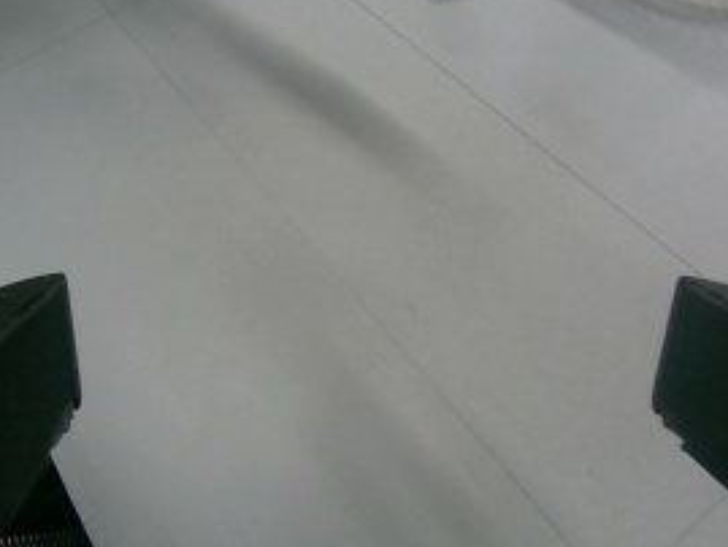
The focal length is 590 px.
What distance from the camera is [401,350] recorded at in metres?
0.192

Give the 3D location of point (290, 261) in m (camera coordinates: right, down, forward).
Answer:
(-0.026, -0.004, 0.208)

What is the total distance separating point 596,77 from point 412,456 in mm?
168

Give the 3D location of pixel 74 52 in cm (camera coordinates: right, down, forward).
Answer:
(-13.5, -10.3, 26.1)

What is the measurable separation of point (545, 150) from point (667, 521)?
12.9 centimetres

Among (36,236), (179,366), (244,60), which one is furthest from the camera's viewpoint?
(244,60)

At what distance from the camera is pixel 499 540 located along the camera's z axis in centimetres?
16.7

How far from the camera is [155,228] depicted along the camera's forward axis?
21.6 centimetres

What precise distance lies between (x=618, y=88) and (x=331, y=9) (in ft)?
0.420

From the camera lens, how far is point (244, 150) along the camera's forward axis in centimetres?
23.2

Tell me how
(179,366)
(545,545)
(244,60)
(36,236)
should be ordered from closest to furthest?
(545,545) → (179,366) → (36,236) → (244,60)

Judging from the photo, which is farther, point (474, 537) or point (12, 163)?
point (12, 163)

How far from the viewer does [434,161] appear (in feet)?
0.744

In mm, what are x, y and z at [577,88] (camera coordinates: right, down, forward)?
(84, -74, 241)

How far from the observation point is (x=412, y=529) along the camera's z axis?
168 millimetres

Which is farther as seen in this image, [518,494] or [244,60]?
[244,60]

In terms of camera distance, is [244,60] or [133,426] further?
[244,60]

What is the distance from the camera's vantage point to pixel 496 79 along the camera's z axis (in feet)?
0.802

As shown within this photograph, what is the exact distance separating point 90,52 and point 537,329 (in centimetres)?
22.8

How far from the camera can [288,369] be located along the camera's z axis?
190 millimetres

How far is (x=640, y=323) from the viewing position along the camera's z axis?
7.67 inches

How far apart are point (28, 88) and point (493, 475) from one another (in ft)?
0.818

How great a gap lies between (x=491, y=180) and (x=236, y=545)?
0.150 m
